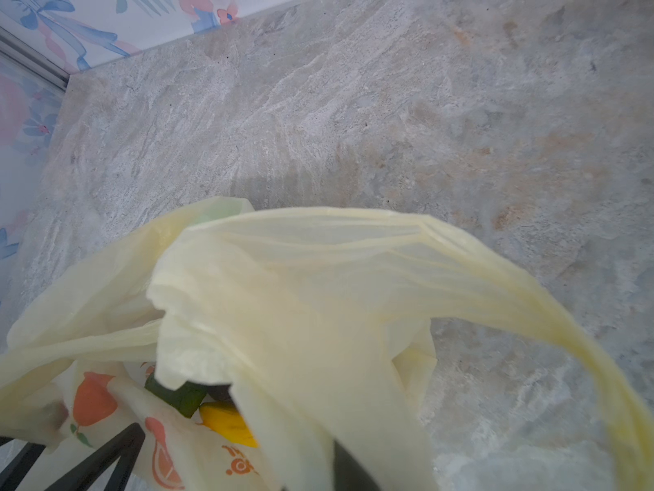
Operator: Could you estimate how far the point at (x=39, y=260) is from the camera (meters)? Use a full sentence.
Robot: The point at (x=39, y=260) has a depth from the camera of 0.457 meters.
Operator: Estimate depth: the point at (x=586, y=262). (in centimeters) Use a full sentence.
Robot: The point at (x=586, y=262) is at a depth of 20.4 centimeters.
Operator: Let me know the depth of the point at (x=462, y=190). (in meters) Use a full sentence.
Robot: The distance from the camera to the point at (x=462, y=190) is 0.248 meters.
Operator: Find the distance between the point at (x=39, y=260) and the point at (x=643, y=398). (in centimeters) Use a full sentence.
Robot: From the point at (x=39, y=260) to the point at (x=643, y=398) it is 73.5 centimeters.
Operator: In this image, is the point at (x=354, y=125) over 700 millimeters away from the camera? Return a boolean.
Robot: false
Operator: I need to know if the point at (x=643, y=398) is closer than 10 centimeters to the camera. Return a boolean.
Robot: false
